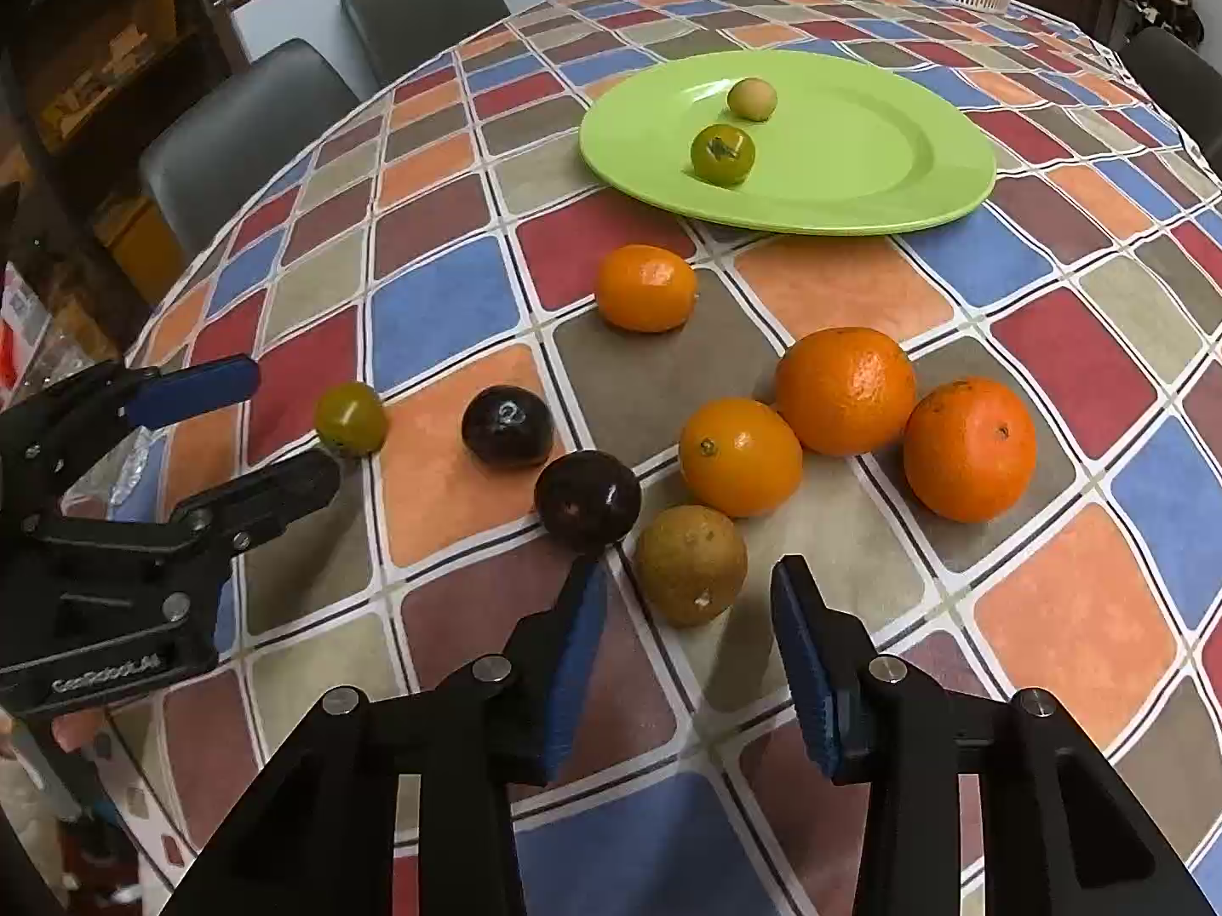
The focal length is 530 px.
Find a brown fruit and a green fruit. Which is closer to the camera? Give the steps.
Brown fruit: pixel (691, 564), depth ~ 11.7 cm
Green fruit: pixel (724, 153), depth ~ 20.5 cm
Depths: 11.7 < 20.5
Closer: brown fruit
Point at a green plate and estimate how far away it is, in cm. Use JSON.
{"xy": [894, 181], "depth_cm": 22.2}
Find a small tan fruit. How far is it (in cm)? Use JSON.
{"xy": [751, 98], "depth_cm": 24.5}
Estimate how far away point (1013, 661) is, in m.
0.117
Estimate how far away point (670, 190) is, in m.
0.203
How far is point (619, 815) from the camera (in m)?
0.105
